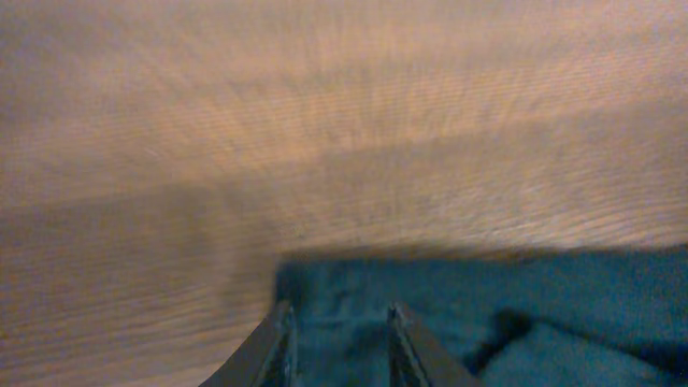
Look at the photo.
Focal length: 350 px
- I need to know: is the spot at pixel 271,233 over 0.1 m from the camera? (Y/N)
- Y
